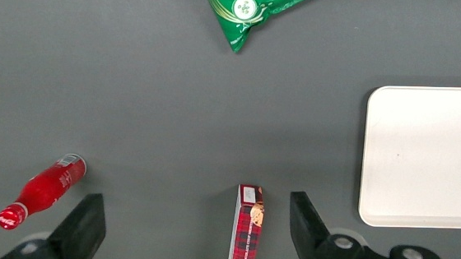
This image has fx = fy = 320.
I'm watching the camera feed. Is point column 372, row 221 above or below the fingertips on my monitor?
In the shot, point column 372, row 221 is below the fingertips.

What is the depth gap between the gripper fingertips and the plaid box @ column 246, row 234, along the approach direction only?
About 0.315 meters.

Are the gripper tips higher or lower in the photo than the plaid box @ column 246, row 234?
The gripper tips are higher in the photo.

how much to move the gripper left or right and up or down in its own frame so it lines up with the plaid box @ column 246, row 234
You'd move 0.060 meters right and 0.235 meters down.

